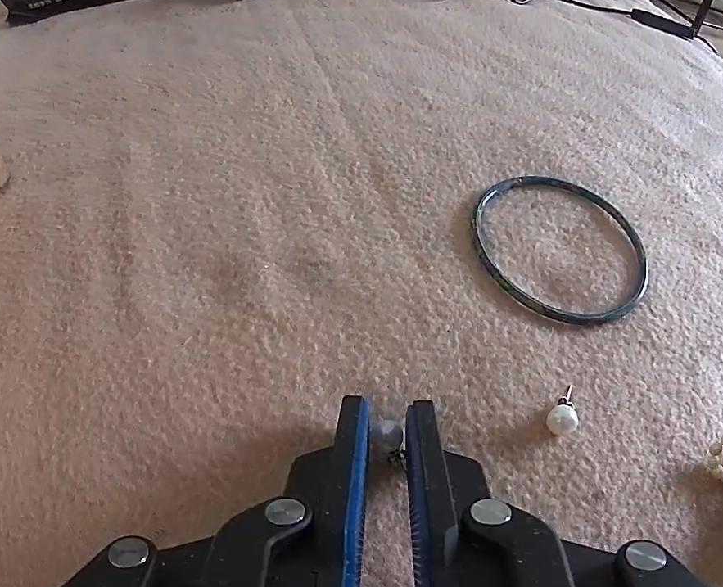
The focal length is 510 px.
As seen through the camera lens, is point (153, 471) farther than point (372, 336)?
No

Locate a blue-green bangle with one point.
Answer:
(559,250)

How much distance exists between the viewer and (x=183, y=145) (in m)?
0.19

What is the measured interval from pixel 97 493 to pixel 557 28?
0.38 meters

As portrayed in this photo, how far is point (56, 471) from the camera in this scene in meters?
0.11

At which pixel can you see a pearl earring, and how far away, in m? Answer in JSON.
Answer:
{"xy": [385, 433], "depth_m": 0.127}

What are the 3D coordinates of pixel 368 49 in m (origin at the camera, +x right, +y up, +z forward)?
(0.003, 0.134, 0.255)

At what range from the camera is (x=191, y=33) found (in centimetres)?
25.6

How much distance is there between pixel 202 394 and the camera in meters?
0.13

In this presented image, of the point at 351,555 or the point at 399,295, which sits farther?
the point at 399,295

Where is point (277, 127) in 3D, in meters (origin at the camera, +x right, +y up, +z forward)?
(-0.036, 0.070, 0.203)

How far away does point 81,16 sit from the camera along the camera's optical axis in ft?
0.91

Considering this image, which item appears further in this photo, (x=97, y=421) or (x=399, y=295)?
(x=399, y=295)

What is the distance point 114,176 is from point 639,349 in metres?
0.20

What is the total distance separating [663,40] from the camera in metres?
0.34

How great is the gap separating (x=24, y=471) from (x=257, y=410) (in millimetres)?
71

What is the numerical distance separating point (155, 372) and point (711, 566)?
17.4 centimetres

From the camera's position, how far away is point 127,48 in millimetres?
244

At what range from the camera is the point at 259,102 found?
0.702 feet
